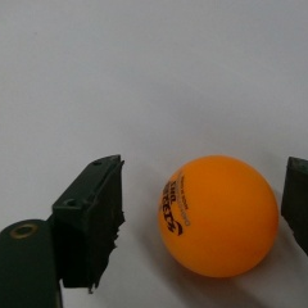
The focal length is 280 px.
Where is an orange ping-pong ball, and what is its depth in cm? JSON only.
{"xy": [218, 216], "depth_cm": 7.9}
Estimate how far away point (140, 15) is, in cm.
18.0
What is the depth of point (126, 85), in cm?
15.2
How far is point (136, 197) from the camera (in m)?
0.119
